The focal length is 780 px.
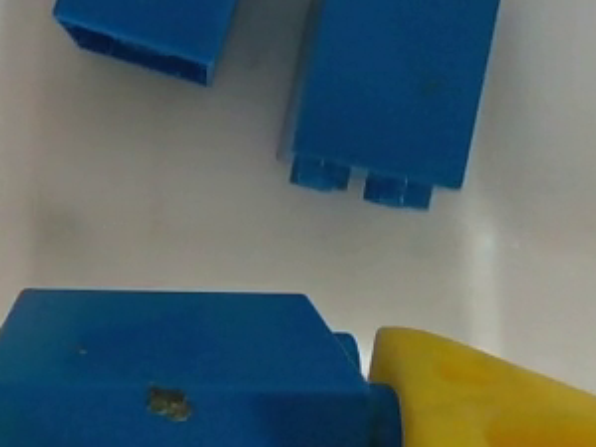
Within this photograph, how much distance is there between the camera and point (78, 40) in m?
0.16

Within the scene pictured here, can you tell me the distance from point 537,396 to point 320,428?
21 millimetres

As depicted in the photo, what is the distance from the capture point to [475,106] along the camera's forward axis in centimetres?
14.7

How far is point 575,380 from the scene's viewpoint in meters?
0.19

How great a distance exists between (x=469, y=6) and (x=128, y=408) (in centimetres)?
10.2

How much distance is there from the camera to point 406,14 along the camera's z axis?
144mm

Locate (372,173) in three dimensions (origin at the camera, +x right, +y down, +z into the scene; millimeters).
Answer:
(14, -10, 154)

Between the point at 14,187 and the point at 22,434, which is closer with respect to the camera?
the point at 22,434

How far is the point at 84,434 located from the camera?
0.08 m

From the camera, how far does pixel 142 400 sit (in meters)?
0.08

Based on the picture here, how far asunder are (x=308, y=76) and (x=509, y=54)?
5.9 cm

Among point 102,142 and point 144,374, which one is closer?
point 144,374

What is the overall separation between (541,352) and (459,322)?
0.064ft

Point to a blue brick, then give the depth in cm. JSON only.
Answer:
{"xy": [163, 444], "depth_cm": 7.8}

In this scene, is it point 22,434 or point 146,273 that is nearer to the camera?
point 22,434

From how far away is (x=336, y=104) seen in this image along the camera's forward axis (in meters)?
0.14

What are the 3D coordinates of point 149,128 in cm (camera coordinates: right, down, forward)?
(-3.3, -2.1, 17.1)

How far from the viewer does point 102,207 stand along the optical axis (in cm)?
17.1
